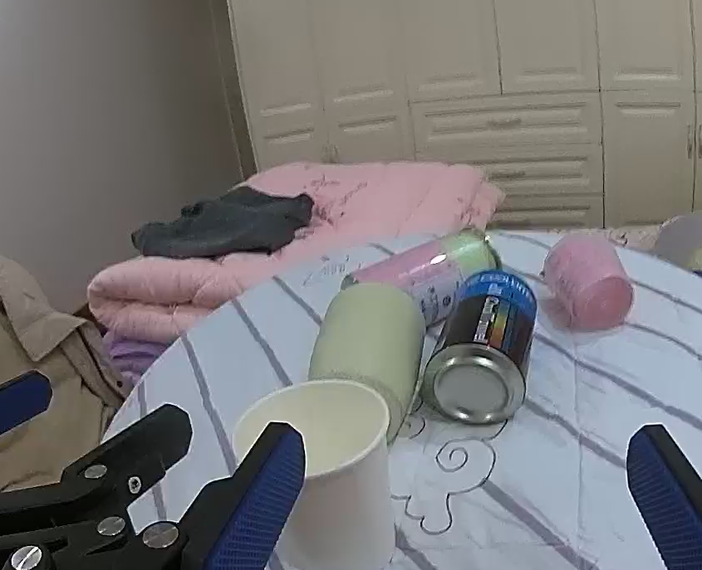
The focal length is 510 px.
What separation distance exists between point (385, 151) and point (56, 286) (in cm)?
185.0

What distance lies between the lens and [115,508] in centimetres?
11.6

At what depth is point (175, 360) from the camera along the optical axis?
488mm

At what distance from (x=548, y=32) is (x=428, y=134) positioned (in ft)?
2.165

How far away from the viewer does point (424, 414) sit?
0.339 m

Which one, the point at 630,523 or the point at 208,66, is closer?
the point at 630,523

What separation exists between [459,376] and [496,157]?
1887 millimetres

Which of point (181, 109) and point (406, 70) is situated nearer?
point (406, 70)

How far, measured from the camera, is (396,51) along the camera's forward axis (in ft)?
6.452

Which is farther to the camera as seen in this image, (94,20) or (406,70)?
(94,20)

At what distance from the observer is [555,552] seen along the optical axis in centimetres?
21.1

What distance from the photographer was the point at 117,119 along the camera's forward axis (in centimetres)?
276.4

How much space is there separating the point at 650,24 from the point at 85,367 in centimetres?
210.0

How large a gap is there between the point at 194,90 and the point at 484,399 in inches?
141.64

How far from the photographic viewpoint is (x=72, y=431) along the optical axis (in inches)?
32.94

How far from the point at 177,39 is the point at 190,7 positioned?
1.005 ft

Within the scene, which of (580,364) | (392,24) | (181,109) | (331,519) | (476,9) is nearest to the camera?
(331,519)

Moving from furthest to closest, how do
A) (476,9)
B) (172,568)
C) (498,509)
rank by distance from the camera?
(476,9)
(498,509)
(172,568)

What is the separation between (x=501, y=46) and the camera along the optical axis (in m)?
1.803

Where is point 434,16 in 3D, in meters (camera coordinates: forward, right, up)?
(1.844, 0.286, 1.084)

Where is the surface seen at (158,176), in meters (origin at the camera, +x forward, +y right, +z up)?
(3.127, -1.276, 0.693)

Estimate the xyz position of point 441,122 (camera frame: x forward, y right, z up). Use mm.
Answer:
(2037, 357, 679)

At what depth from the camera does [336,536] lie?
8.21 inches
